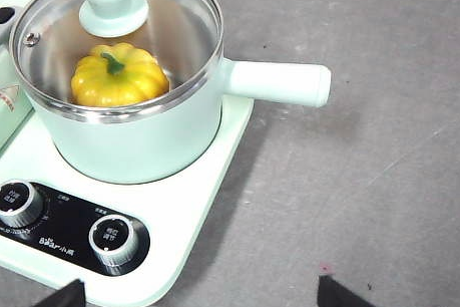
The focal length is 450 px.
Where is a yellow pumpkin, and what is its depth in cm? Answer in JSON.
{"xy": [119, 76], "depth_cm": 36.4}
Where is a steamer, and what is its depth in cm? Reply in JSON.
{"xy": [142, 140], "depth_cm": 32.3}
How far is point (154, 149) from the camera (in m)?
0.336
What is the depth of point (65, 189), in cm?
37.1
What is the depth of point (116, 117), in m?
0.299
